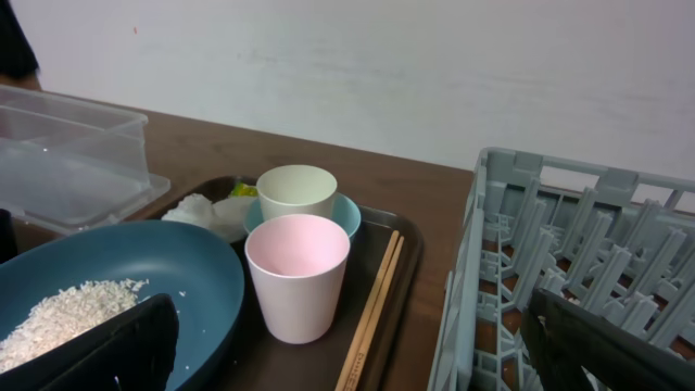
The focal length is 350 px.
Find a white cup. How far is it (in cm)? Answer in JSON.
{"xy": [298, 188], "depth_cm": 35.8}
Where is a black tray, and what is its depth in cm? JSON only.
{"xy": [264, 364], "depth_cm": 26.6}
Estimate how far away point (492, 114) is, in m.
0.55
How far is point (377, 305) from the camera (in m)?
0.32
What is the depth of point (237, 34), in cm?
63.8
